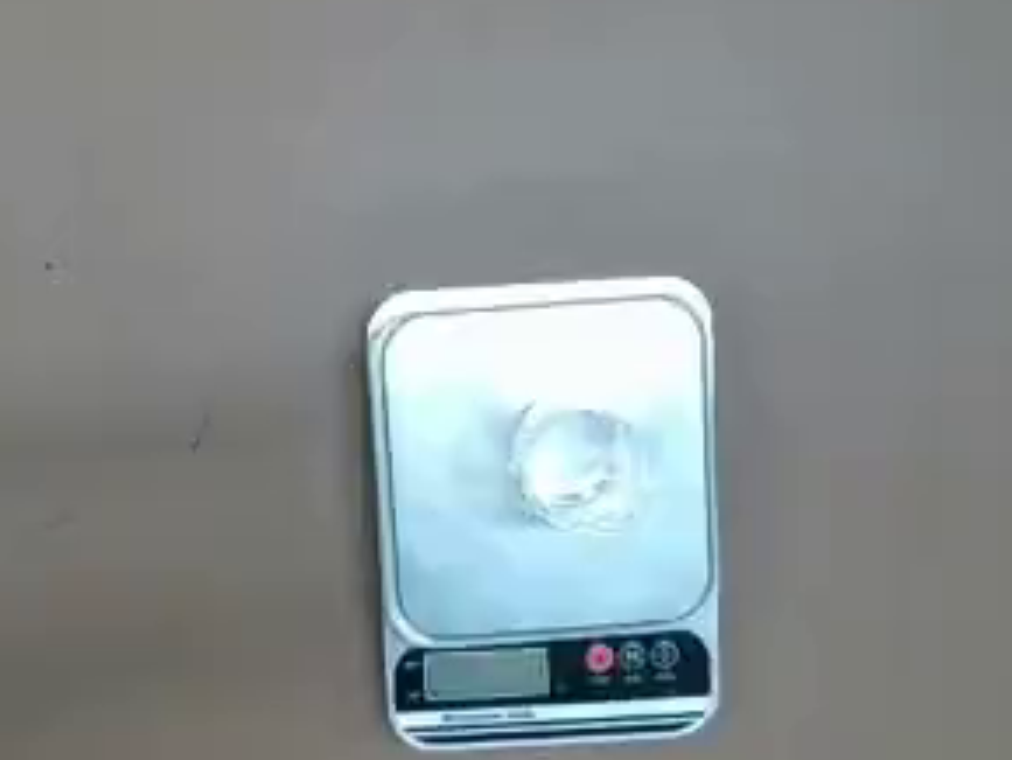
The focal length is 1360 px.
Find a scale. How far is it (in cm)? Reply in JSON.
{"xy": [541, 408], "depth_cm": 56.8}
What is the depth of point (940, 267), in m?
0.59
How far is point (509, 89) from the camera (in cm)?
58.1
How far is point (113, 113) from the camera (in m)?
0.58
